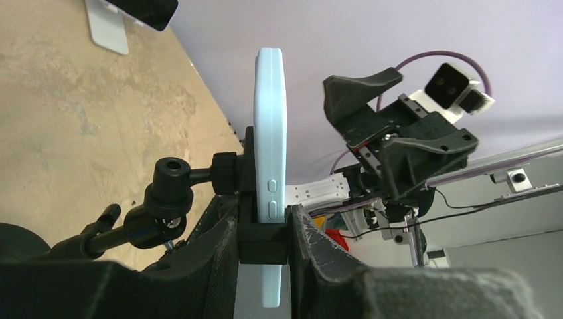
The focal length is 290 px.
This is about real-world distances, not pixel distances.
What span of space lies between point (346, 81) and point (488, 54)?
1.744 ft

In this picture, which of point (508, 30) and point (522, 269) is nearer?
point (508, 30)

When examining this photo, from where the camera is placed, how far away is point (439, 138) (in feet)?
0.988

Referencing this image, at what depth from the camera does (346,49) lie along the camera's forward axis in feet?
2.223

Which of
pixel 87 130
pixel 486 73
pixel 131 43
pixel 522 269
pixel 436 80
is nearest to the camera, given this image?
pixel 436 80

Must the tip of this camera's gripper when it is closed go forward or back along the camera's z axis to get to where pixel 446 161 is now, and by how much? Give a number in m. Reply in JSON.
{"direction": "forward", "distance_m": 0.132}

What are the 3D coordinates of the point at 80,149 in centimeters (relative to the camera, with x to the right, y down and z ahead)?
(-29.4, -1.9, 40.4)

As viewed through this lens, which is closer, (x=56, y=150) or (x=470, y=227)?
(x=56, y=150)

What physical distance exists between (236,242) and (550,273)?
3355mm

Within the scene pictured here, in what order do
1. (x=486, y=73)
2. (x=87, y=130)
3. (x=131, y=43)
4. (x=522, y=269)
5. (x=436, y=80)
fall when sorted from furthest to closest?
(x=522, y=269), (x=486, y=73), (x=131, y=43), (x=87, y=130), (x=436, y=80)

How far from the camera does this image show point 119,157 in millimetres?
457

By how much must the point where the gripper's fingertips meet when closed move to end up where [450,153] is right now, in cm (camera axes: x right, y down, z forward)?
(16.6, -3.3, 12.5)

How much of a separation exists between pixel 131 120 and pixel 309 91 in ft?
1.414

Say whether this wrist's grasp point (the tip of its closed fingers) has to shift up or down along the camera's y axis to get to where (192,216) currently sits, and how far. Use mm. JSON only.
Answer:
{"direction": "down", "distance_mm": 81}

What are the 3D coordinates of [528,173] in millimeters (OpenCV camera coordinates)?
(654, 31, 758)

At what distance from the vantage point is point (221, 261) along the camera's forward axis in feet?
0.256

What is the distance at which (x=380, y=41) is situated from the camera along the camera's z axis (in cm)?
65.4

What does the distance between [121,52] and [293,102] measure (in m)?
0.413

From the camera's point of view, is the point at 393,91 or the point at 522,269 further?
the point at 522,269

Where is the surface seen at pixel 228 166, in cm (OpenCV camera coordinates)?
(-3.5, 0.3, 17.5)

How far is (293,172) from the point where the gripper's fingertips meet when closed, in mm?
745

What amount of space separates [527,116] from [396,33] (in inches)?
14.85

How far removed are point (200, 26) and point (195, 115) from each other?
0.237 meters

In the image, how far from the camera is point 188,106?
0.653 m

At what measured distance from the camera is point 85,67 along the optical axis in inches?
17.68

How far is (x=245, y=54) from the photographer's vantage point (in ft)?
2.387

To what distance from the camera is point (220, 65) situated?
755 mm
